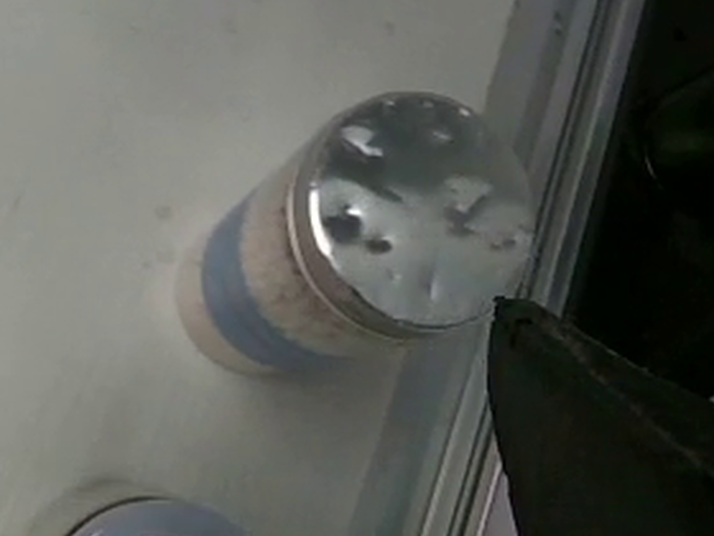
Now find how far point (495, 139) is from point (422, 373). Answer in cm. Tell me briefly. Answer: The straight-line distance between point (422, 373) and point (495, 139) is 16.1cm.
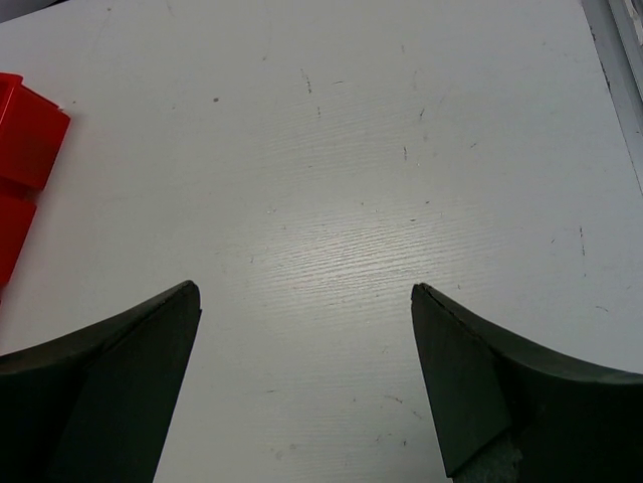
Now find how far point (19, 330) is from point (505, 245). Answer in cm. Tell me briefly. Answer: The straight-line distance between point (505, 245) and point (19, 330) is 53.4cm.
